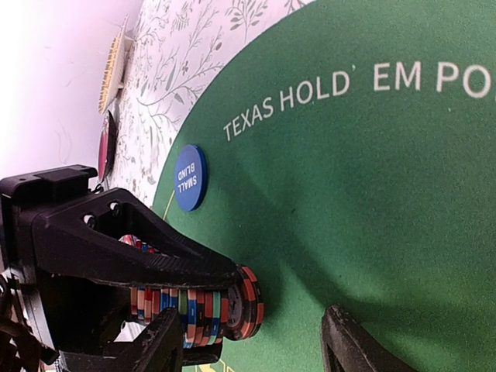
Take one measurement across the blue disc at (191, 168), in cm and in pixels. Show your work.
True size ≈ 4.7 cm
Opposite edges: (191, 145), (191, 211)
Size in the image = 211 - 145 = 66 px
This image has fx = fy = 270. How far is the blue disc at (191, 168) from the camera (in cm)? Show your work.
Distance from the camera = focal length · true size / size in the image = 270 · 4.7 / 66 = 19.2 cm
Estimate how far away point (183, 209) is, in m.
0.191
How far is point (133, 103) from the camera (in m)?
0.377
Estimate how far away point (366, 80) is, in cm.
8.6
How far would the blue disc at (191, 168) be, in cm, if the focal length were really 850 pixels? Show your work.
Distance from the camera = focal length · true size / size in the image = 850 · 4.7 / 66 = 60.5 cm
